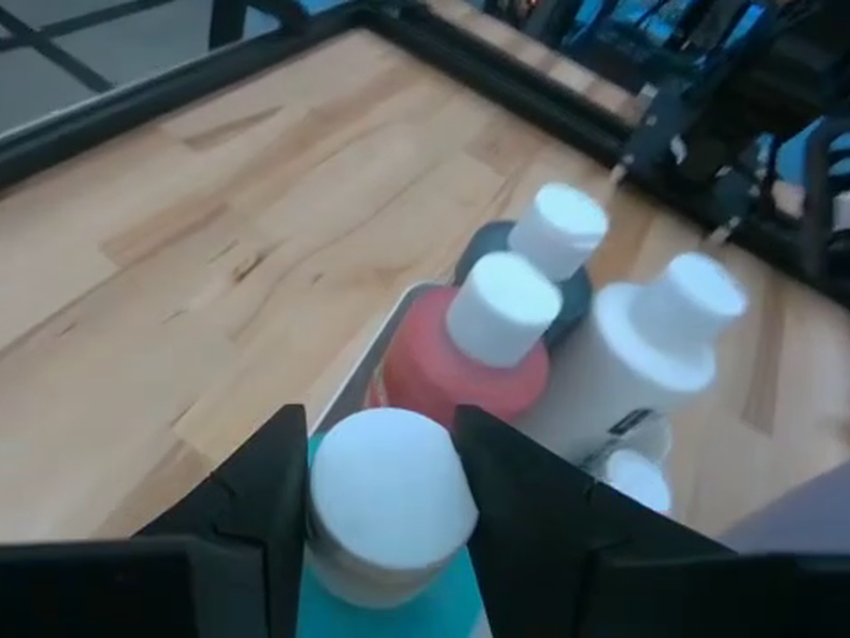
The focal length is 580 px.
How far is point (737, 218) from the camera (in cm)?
51.5
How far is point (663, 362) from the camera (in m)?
0.20
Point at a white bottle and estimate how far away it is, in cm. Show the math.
Pixel: (634, 362)
Endpoints: (584, 323), (693, 396)
Apparent size = sqrt((693 - 584)^2 + (396 - 323)^2) = 131 px
Real size: about 4.4 cm
Distance from the camera = focal length * real size / apparent size = 580 * 4.4 / 131 = 19.5 cm
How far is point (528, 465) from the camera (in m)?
0.08
